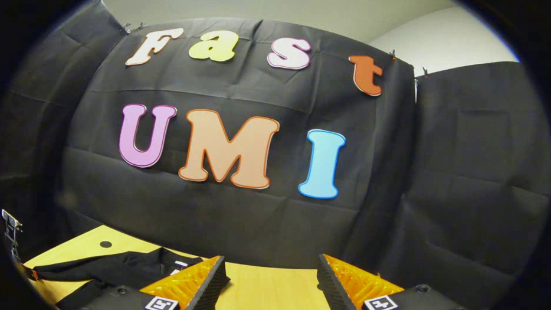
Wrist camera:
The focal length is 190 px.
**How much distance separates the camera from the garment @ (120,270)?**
About 34.2 cm

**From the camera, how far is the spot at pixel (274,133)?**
About 75.8 cm

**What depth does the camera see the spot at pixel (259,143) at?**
About 74.0 cm

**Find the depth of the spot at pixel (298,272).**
About 63.1 cm

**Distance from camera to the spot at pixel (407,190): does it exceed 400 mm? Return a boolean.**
True

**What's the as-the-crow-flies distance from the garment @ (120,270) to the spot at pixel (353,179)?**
About 96.4 cm

